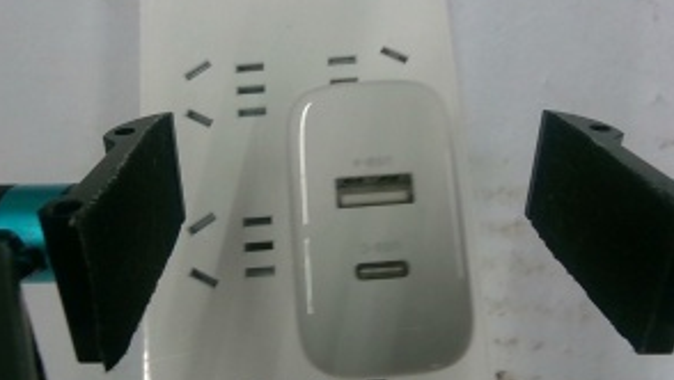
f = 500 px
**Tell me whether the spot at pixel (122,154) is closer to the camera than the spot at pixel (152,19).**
Yep.

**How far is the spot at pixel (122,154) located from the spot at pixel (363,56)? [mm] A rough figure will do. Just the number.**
73

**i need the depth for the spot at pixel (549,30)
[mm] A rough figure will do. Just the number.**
169

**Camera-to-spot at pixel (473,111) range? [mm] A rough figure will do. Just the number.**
164

